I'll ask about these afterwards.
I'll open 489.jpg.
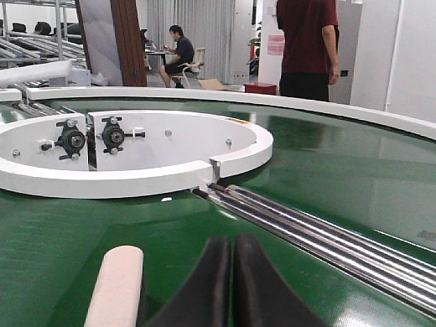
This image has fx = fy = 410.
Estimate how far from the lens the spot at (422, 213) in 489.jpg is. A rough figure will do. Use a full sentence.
Measured from the camera, the spot at (422, 213) in 489.jpg is 26 in away.
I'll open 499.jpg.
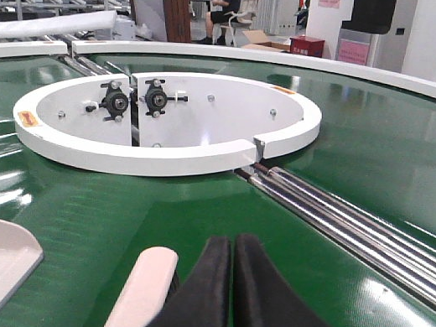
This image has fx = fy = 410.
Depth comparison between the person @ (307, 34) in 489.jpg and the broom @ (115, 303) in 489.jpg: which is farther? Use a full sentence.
Between the broom @ (115, 303) in 489.jpg and the person @ (307, 34) in 489.jpg, the one that lies farther from the camera is the person.
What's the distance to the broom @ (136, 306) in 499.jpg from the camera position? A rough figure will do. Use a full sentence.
The broom @ (136, 306) in 499.jpg is at a depth of 13 in.
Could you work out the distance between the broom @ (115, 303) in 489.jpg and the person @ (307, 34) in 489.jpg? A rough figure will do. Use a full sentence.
The person @ (307, 34) in 489.jpg lies at a distance from the broom @ (115, 303) in 489.jpg of about 112 in.
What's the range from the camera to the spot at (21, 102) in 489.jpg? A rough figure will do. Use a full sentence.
Looking through the camera, the spot at (21, 102) in 489.jpg is about 58 in away.
